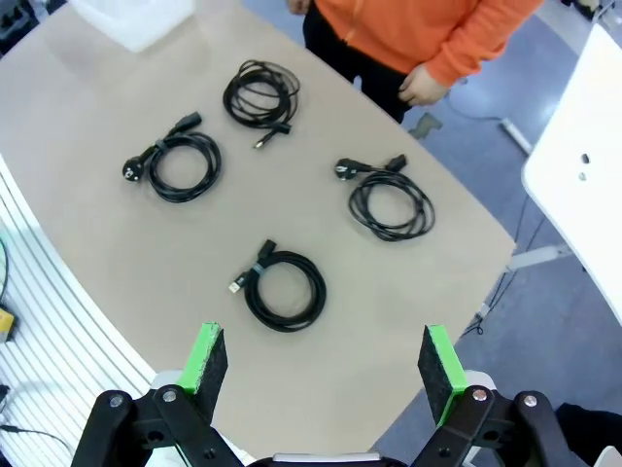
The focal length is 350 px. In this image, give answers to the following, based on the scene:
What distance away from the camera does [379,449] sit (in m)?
1.37

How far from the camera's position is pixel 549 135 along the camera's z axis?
714 millimetres

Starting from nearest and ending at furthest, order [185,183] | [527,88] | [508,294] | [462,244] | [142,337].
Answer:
1. [142,337]
2. [185,183]
3. [462,244]
4. [508,294]
5. [527,88]

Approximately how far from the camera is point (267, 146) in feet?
1.92

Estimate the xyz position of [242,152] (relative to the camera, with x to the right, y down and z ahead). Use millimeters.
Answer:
(-119, -149, 576)

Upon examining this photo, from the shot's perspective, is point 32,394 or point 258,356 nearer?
point 258,356

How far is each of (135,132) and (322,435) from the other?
604 millimetres

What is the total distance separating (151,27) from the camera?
54.4 cm

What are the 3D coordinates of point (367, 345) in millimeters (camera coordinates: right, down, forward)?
(87, 168, 539)

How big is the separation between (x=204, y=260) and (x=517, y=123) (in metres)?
2.05

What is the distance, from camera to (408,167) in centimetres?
61.4

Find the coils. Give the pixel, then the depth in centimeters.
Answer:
(282, 288), 54.0 centimeters

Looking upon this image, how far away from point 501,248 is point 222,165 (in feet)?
1.75

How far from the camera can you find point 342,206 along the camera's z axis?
58.1cm

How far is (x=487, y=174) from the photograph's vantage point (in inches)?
66.64

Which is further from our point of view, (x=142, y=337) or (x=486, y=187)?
(x=486, y=187)

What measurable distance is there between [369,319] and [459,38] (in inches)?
21.05

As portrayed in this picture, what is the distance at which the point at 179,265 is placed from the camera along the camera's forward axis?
0.53 metres
